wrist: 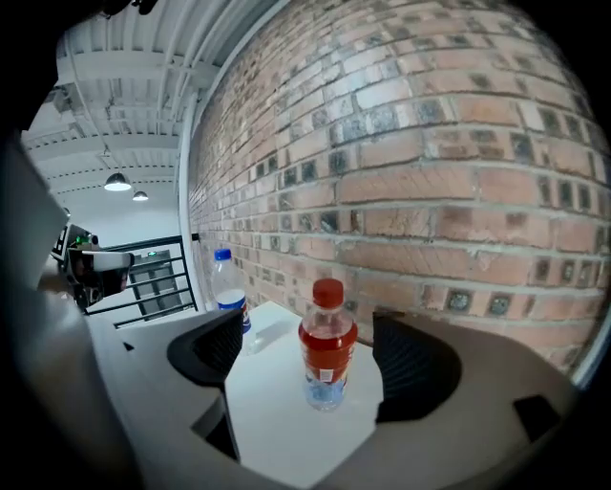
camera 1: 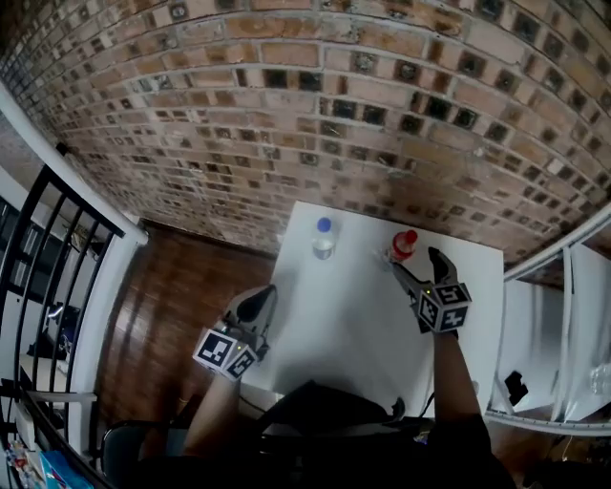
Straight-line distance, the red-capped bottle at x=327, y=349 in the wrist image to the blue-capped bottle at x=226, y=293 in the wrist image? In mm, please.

228

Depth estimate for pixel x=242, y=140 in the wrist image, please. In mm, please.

512

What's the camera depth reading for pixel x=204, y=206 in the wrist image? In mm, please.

1032

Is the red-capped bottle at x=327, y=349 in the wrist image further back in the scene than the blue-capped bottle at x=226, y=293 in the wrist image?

No.

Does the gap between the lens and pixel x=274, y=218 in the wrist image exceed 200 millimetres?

Yes.

